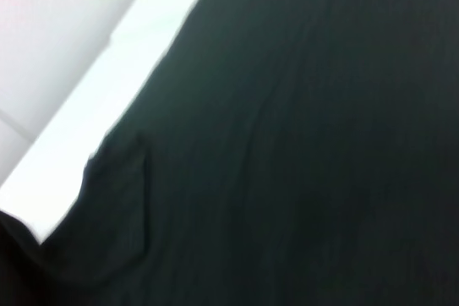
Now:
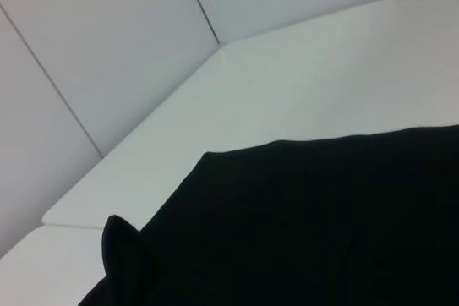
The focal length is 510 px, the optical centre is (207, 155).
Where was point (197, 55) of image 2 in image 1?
out of view
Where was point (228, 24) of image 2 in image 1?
out of view
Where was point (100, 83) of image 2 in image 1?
out of view
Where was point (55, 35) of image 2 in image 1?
out of view
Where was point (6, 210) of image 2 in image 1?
[78, 34]
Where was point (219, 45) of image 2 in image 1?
out of view
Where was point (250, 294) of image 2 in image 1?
[275, 4]
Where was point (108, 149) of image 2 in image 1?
out of view
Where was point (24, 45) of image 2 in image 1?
out of view
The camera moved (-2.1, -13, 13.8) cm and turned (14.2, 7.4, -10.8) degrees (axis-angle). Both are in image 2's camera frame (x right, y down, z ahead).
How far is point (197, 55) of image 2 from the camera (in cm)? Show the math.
Same point in image 1: out of view, so can't triangulate
Estimated depth ~ 108.4 cm
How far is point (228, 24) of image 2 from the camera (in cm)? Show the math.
Same point in image 1: out of view, so can't triangulate
Estimated depth ~ 107.3 cm
